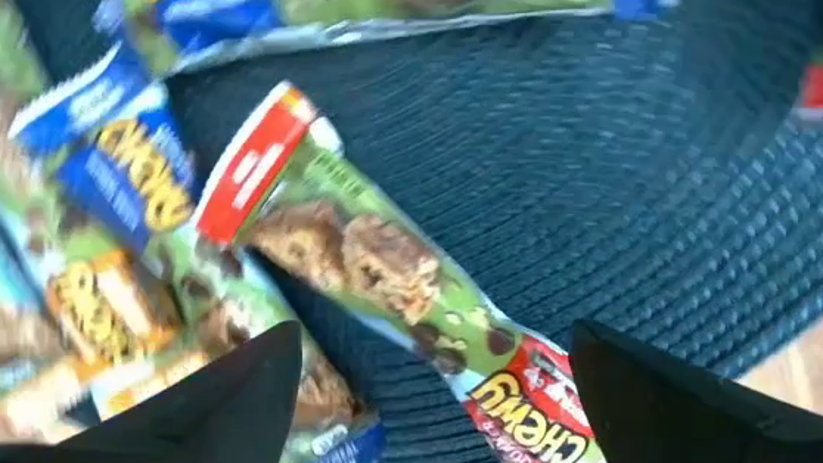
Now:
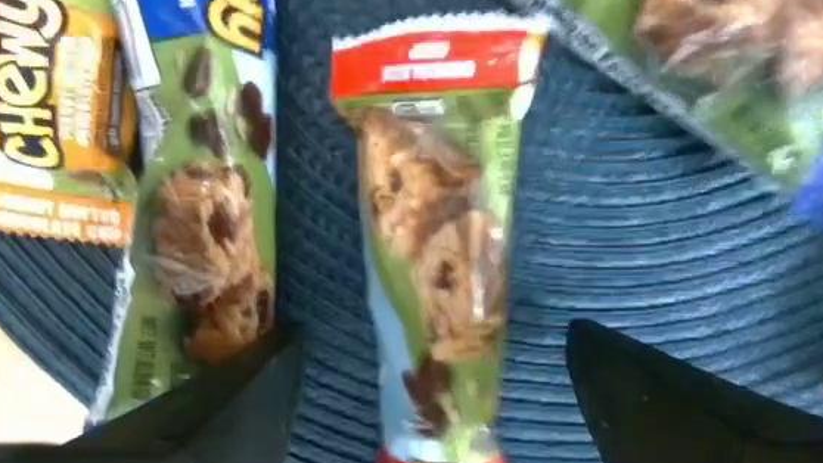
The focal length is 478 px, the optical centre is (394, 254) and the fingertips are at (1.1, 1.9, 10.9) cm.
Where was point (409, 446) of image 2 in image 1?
[461, 386]
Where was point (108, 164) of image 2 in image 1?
[170, 334]
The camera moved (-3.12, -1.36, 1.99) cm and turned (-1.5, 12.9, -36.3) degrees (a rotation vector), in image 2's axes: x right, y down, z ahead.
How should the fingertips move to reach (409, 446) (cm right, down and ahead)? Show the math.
Same point in image 1: (461, 386)
Lens distortion: small
Without the rotation = (461, 386) rotated by (1.5, -12.9, 36.3) degrees = (272, 356)
Shift in x = 272 - 409 = -137 px
Pixels from centre = 272 - 394 = -122 px
Depth = (focal length · move right - pixels from centre · move ahead) / shift = (478 · (-3.12) - (-122) · 1.99) / (-137) = (-1491.36 - (-242.78)) / (-137) = -1248.58 / (-137) = 9.1 cm
Right of the camera = (x - centre x) · depth / focal length = (409 - 394) · 9.1 / 478 = 0.3 cm
Down from the camera = (y - centre y) · depth / focal length = (446 - 254) · 9.1 / 478 = 3.7 cm
From the fingertips = (right, down, depth) - fingertips = (0.3, 3.7, 9.1) - (1.1, 1.9, 10.9) = (-0.8, 1.8, -1.8) cm
Between the fingers? maybe
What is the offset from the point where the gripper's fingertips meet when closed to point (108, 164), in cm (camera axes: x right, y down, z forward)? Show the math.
Same point in image 1: (170, 334)
Lens distortion: small
Without the rotation = (170, 334) rotated by (1.5, -12.9, 36.3) degrees = (27, 126)
Shift in x = 27 - 108 = -81 px
Pixels from centre = 27 - 394 = -367 px
Depth = (focal length · move right - pixels from centre · move ahead) / shift = (478 · (-3.12) - (-367) · 1.99) / (-81) = (-1491.36 - (-730.33)) / (-81) = -761.03 / (-81) = 9.4 cm
Right of the camera = (x - centre x) · depth / focal length = (108 - 394) · 9.4 / 478 = -5.6 cm
Down from the camera = (y - centre y) · depth / focal length = (164 - 254) · 9.4 / 478 = -1.8 cm
From the fingertips = (right, down, depth) - fingertips = (-5.6, -1.8, 9.4) - (1.1, 1.9, 10.9) = (-6.7, -3.7, -1.5) cm
Between the fingers? no
